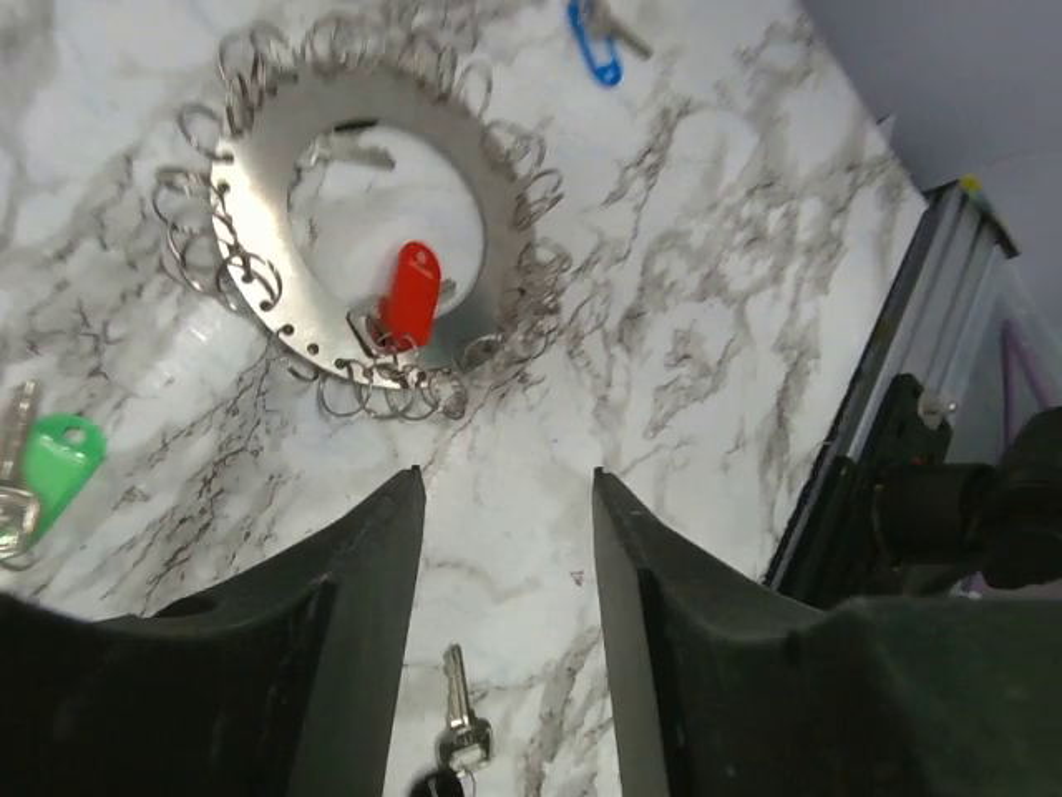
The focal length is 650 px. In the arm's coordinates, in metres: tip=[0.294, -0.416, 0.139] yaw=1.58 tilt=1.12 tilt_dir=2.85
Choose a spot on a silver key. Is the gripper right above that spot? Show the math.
Silver key: at (20, 507)
Spot straight below the gripper: (352, 498)
Gap right in the image ~ -0.104 m
Gap up in the image ~ -0.004 m
Image right, in the arm's axes = (cos(yaw), sin(yaw)) = (cos(1.58), sin(1.58)) = (-0.009, 1.000)
Image up, in the arm's axes = (-sin(yaw), cos(yaw)) = (-1.000, -0.009)
Move = gap right * image right + gap up * image up = -0.104 * (-0.009, 1.000) + (-0.004) * (-1.000, -0.009) = (0.005, -0.104) m
Target = tip + move = (0.294, -0.416) + (0.005, -0.104) = (0.299, -0.520) m
Distance to move = sqrt(0.005**2 + (-0.104)**2) = 0.104 m
Lined up (within 0.02 m)? 0.104 >= 0.02, so no
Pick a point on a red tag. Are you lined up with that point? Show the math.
Red tag: at (407, 308)
Spot straight below the gripper: (352, 498)
Gap right in the image ~ 0.015 m
Gap up in the image ~ 0.076 m
Image right, in the arm's axes = (cos(yaw), sin(yaw)) = (cos(1.58), sin(1.58)) = (-0.009, 1.000)
Image up, in the arm's axes = (-sin(yaw), cos(yaw)) = (-1.000, -0.009)
Move = gap right * image right + gap up * image up = 0.015 * (-0.009, 1.000) + 0.076 * (-1.000, -0.009) = (-0.076, 0.014) m
Target = tip + move = (0.294, -0.416) + (-0.076, 0.014) = (0.218, -0.402) m
Distance to move = sqrt((-0.076)**2 + 0.014**2) = 0.077 m
Lined up (within 0.02 m)? 0.077 >= 0.02, so no
